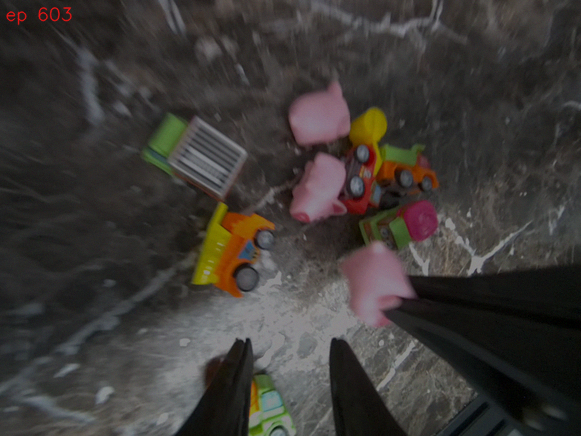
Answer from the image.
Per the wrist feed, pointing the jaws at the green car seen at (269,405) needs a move down.
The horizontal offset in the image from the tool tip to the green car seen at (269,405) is 1.2 cm to the left.
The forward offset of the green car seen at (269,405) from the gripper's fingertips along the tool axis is 1.7 cm.
